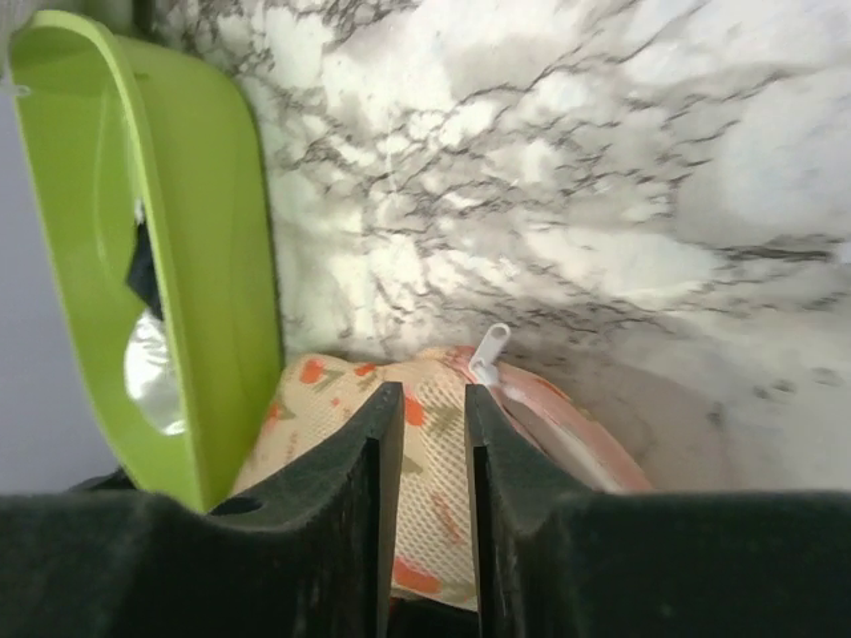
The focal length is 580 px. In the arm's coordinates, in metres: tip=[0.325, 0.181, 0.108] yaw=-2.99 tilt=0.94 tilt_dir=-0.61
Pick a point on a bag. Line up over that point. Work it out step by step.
Bag: at (330, 386)
Spot straight below the gripper: (611, 321)
Gap right in the picture ≈ -0.140 m
Gap up in the picture ≈ -0.056 m
Picture right, in the arm's axes = (cos(yaw), sin(yaw)) = (cos(-2.99), sin(-2.99)) = (-0.989, -0.151)
Picture up, in the arm's axes = (-sin(yaw), cos(yaw)) = (0.151, -0.989)
Move = gap right × picture right + gap up × picture up = -0.140 × (-0.989, -0.151) + (-0.056) × (0.151, -0.989) = (0.130, 0.077) m
Target = tip + move = (0.325, 0.181) + (0.130, 0.077) = (0.455, 0.258) m
Length of the move = √(0.130² + 0.077²) = 0.151 m
Lined up before the move (within 0.02 m)? 0.151 ≥ 0.02, so no
